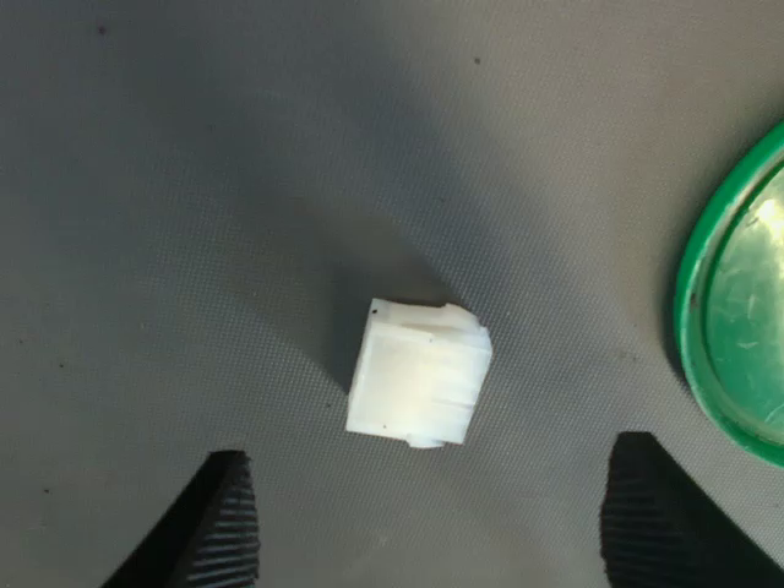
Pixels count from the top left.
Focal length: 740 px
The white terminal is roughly twenty-five millimetres across.
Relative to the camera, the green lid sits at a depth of one hundred forty-eight millimetres.
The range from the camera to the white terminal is one hundred forty-three millimetres.
